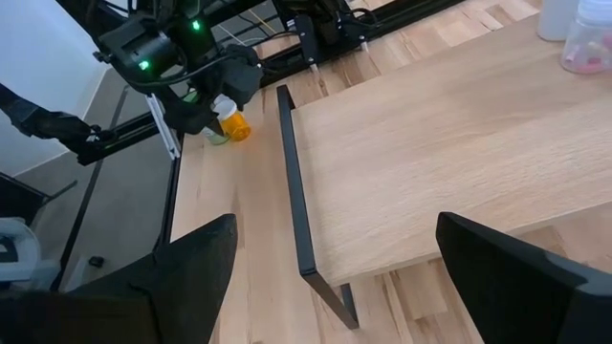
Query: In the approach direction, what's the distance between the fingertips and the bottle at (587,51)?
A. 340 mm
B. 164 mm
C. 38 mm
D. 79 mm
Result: B
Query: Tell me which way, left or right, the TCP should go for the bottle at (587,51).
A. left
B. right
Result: B
